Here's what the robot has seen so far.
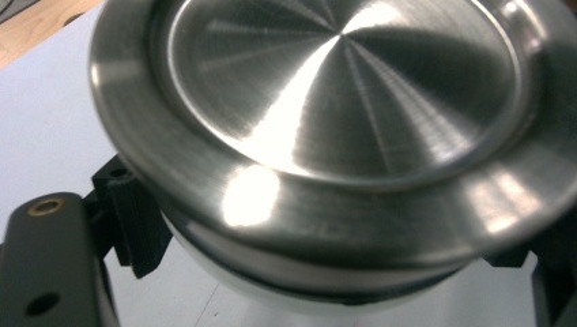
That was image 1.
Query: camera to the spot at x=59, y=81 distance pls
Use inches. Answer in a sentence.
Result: Measured from the camera, the spot at x=59, y=81 is 11.3 inches away.
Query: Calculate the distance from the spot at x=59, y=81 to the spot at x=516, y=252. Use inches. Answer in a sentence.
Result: As the crow flies, the spot at x=59, y=81 to the spot at x=516, y=252 is 14.5 inches.
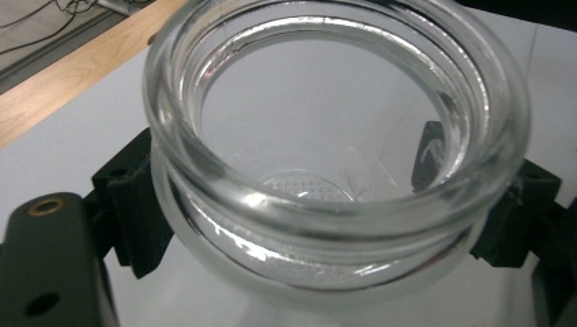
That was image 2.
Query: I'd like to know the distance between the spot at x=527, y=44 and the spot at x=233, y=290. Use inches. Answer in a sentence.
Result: From the spot at x=527, y=44 to the spot at x=233, y=290 it is 17.0 inches.
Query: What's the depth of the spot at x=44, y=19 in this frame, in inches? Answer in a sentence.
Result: Relative to the camera, the spot at x=44, y=19 sits at a depth of 55.2 inches.
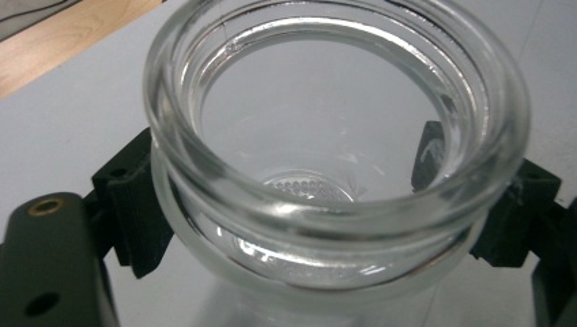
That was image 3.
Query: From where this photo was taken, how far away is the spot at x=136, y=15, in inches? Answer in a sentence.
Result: The spot at x=136, y=15 sits 11.6 inches from the camera.
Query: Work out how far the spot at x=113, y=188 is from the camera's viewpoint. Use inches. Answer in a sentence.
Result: The picture puts the spot at x=113, y=188 at a depth of 2.8 inches.
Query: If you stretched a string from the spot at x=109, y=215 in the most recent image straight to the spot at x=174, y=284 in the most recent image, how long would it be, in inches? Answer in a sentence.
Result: Measured point to point, the spot at x=109, y=215 in the most recent image and the spot at x=174, y=284 in the most recent image are 3.5 inches apart.
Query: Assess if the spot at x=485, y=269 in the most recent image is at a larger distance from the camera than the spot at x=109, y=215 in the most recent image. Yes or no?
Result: yes
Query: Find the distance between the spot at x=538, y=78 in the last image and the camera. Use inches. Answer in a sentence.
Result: The spot at x=538, y=78 in the last image lies at roughly 9.5 inches from the camera.
